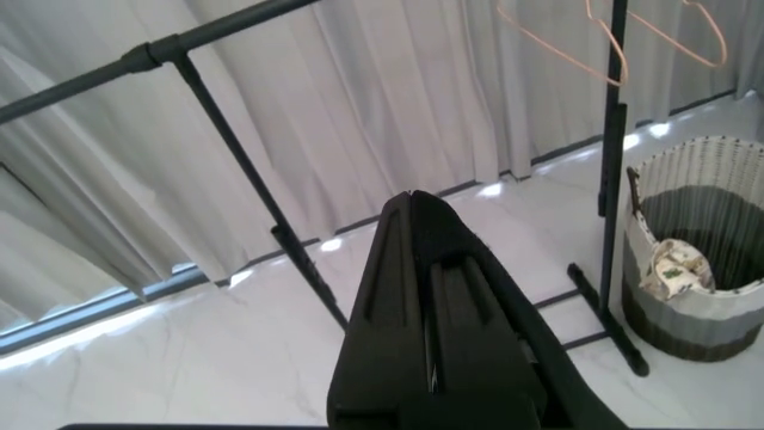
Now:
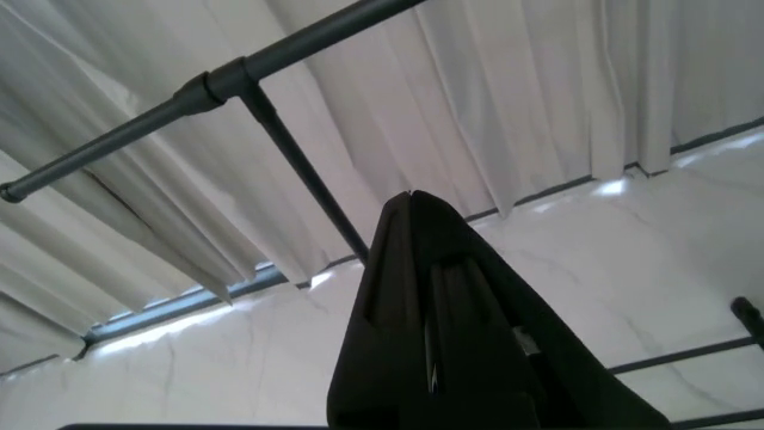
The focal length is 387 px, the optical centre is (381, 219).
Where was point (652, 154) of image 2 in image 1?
[517, 162]
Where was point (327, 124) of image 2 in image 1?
[248, 127]
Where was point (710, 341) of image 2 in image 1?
[554, 297]
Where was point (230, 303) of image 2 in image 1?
[146, 306]
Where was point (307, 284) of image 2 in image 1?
[227, 282]
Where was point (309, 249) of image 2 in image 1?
[230, 247]
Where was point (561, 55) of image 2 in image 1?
[444, 79]
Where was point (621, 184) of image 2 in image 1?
[498, 187]
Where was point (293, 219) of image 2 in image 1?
[213, 218]
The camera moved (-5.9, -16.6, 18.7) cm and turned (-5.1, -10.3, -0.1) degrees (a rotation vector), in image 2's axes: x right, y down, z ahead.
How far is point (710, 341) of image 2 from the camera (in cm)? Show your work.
In image 1: (554, 297)
Lens distortion: small
Corrected for the turn = (554, 297) rotated by (5.1, 10.3, 0.1) degrees = (642, 268)
Shift in y = 268 - 341 = -73 px
Pixels from centre = 268 - 219 = 49 px
Depth = (focal length * move down - pixels from centre * move ahead) / shift = (387 * (-16.6) - 49 * 18.7) / (-73) = (-6424.2 - 916.3) / (-73) = -7340.5 / (-73) = 100.6 cm
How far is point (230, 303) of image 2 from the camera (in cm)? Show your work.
In image 1: (146, 306)
Lens distortion: small
Corrected for the turn = (146, 306) rotated by (5.1, 10.3, 0.1) degrees = (235, 264)
Shift in y = 264 - 303 = -39 px
Pixels from centre = 264 - 219 = 45 px
Depth = (focal length * move down - pixels from centre * move ahead) / shift = (387 * (-16.6) - 45 * 18.7) / (-39) = (-6424.2 - 841.5) / (-39) = -7265.7 / (-39) = 186.3 cm
